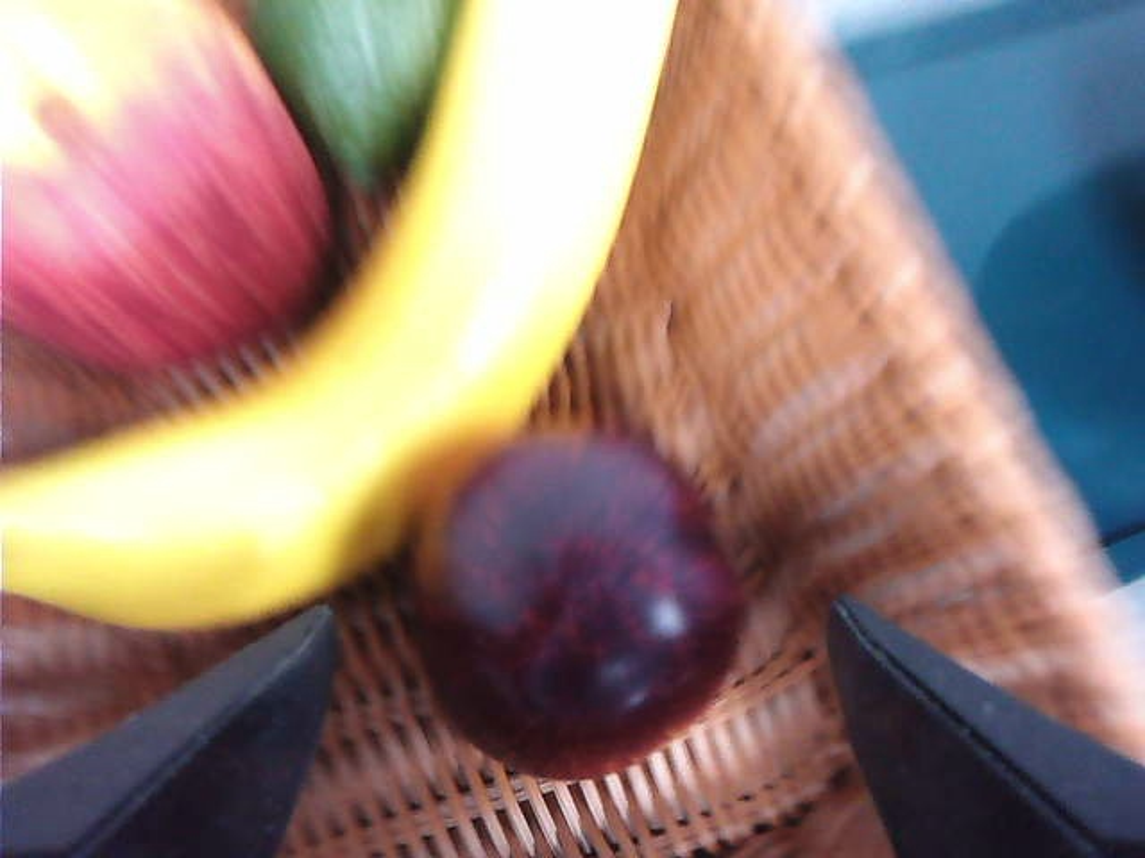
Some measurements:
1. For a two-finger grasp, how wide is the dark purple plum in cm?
5.1 centimetres
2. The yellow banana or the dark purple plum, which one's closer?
The dark purple plum
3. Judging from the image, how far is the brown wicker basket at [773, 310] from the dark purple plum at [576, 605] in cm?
8.2 centimetres
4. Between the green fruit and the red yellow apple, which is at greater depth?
The green fruit
